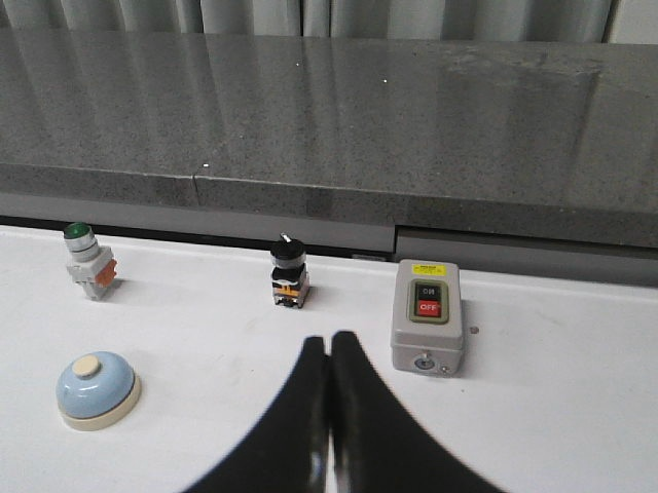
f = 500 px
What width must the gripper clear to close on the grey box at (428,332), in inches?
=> 2.2 inches
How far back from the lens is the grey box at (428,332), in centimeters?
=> 40.4 centimeters
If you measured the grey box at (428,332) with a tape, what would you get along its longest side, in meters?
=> 0.103 meters
